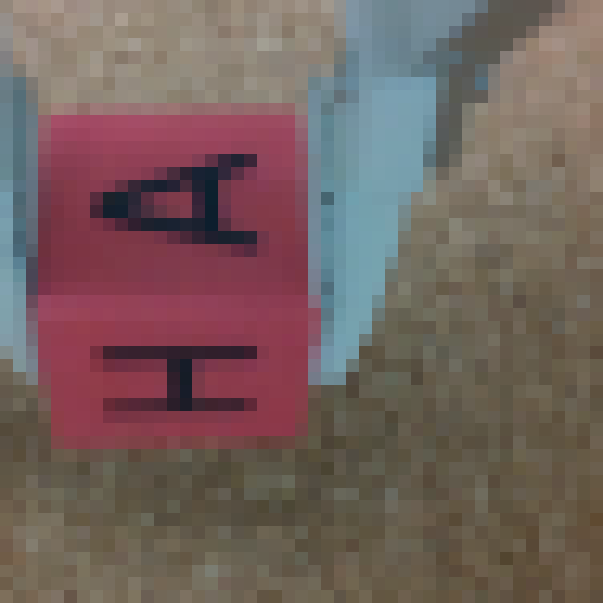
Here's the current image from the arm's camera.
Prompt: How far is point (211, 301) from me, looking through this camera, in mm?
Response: Point (211, 301) sits about 164 mm away.

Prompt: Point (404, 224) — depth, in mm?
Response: Estimated at 257 mm.

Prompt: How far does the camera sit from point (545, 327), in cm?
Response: The depth is 24.7 cm.

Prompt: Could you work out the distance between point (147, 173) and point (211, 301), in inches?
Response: About 0.8 in, straight-line.

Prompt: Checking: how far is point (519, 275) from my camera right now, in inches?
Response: The depth is 9.9 in.

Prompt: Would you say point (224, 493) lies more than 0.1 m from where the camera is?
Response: yes

